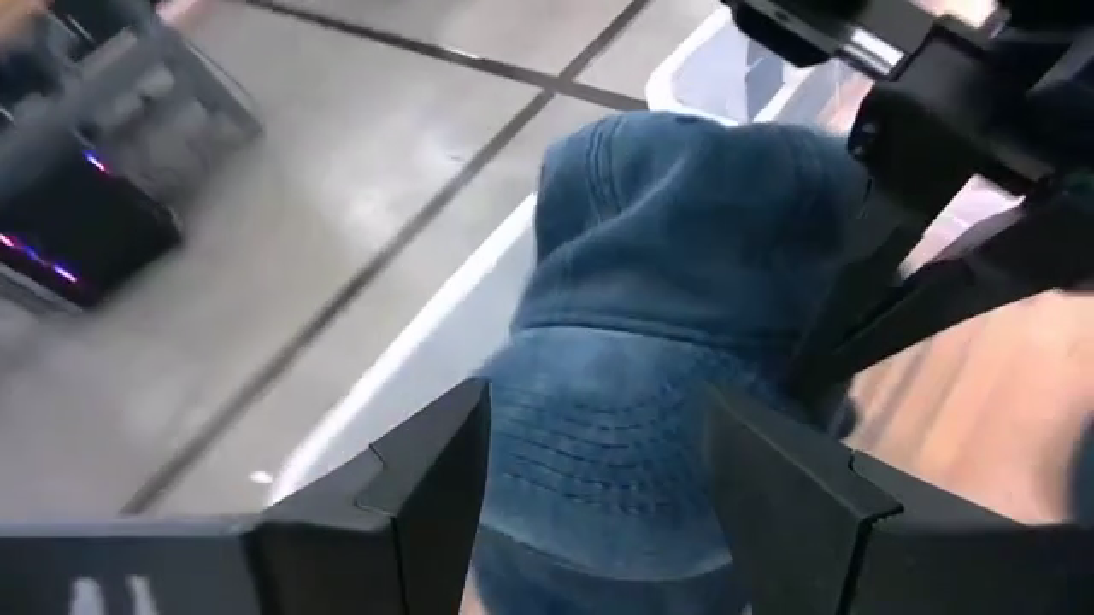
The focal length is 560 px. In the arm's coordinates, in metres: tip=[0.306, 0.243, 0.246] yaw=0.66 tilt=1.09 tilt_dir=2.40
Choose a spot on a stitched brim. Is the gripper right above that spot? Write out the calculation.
Stitched brim: pixel (597, 462)
Going straight down, the gripper lands at: (651, 508)
Error right in the picture ≈ -0.012 m
Error up in the picture ≈ 0.012 m
Picture right, in the arm's axes = (cos(yaw), sin(yaw)) = (cos(0.66), sin(0.66)) = (0.790, 0.613)
Picture up, in the arm's axes = (-sin(yaw), cos(yaw)) = (-0.613, 0.790)
Move = error right × picture right + error up × picture up = -0.012 × (0.790, 0.613) + 0.012 × (-0.613, 0.790) = (-0.017, 0.002) m
Target = tip + move = (0.306, 0.243) + (-0.017, 0.002) = (0.289, 0.245) m
Length of the move = √((-0.017)² + 0.002²) = 0.017 m
Lined up (within 0.02 m)? 0.017 < 0.02, so yes
